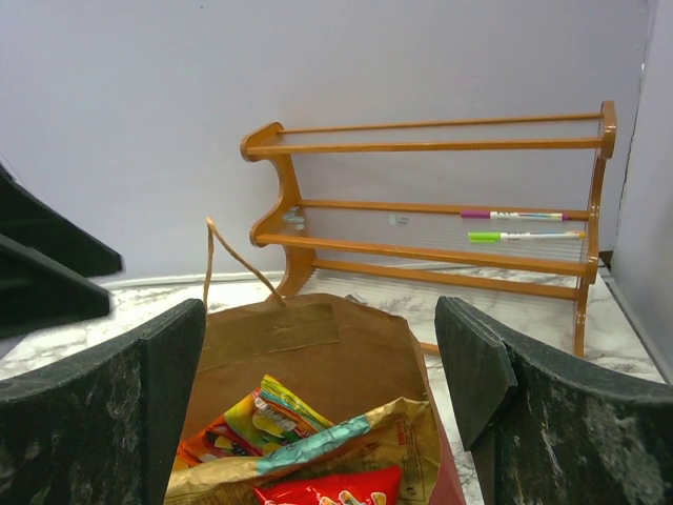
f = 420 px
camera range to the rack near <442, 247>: 565 mm.
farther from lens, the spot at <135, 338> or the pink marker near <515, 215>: The pink marker near <515, 215>.
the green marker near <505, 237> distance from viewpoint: 538 mm.
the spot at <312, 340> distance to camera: 374 mm.
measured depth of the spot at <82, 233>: 258 mm.
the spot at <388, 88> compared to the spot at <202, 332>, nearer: The spot at <202, 332>.
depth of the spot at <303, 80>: 664 mm.
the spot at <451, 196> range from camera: 733 mm.
